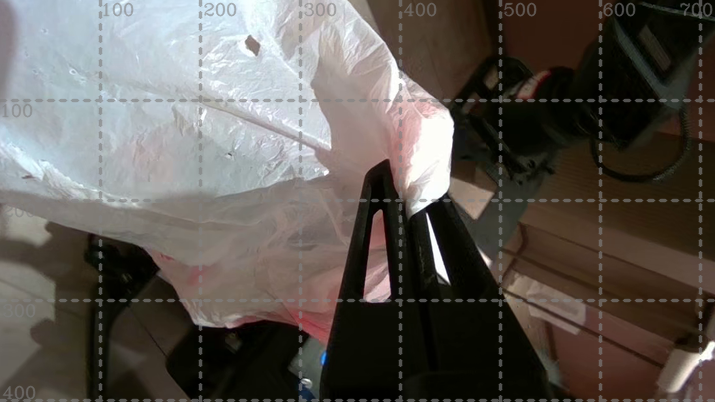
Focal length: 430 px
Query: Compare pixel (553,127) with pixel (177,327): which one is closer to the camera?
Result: pixel (553,127)
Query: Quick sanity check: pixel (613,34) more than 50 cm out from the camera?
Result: no
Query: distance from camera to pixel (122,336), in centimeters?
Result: 49.5 cm
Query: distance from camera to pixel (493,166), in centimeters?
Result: 48.3 cm
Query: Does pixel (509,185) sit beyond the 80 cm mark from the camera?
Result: no
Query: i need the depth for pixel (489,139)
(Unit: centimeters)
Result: 47.3 cm
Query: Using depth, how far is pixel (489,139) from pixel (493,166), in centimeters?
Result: 3.3 cm
